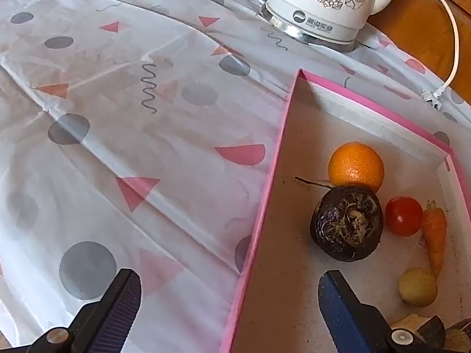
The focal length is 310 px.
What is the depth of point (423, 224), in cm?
20.7
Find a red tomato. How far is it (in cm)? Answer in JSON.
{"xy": [403, 215], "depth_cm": 18.7}
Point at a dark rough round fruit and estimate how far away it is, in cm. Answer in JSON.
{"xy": [347, 223], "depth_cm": 16.2}
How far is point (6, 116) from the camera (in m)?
0.176
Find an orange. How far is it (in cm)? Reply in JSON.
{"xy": [356, 165], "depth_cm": 18.3}
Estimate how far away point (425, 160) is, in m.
0.271
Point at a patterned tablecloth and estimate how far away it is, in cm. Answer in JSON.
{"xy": [90, 92], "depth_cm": 21.1}
